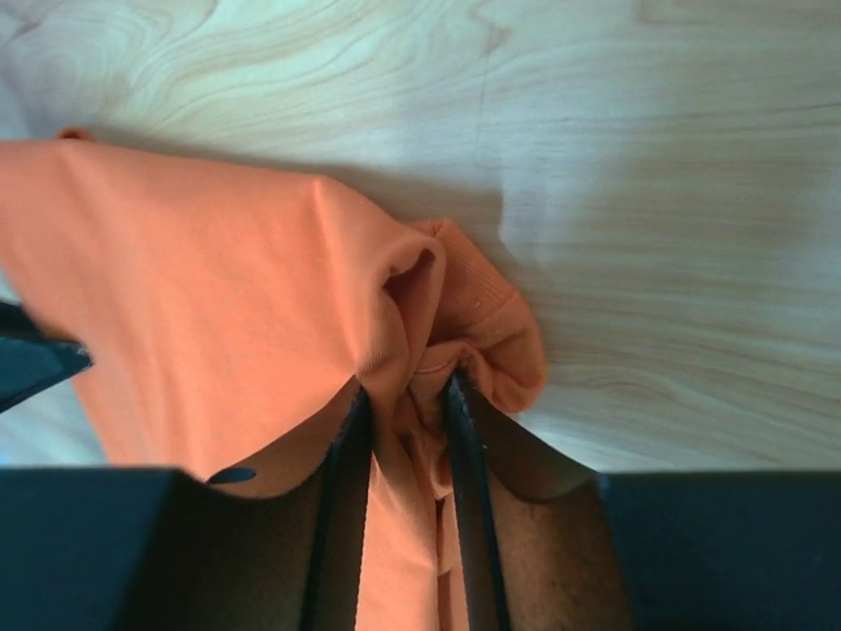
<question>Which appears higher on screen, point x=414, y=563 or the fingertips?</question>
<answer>the fingertips</answer>
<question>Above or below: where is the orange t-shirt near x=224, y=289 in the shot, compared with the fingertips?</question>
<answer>above</answer>
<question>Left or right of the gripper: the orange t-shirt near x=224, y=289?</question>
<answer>left</answer>
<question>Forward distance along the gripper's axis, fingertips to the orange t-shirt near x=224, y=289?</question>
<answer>33 millimetres</answer>
